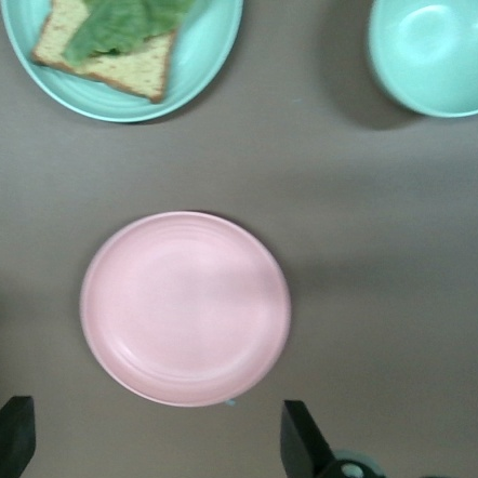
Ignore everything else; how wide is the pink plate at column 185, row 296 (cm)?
20.5 centimetres
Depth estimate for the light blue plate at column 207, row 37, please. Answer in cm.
35.8 centimetres
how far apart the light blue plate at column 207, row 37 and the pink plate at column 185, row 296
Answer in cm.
23.8 centimetres
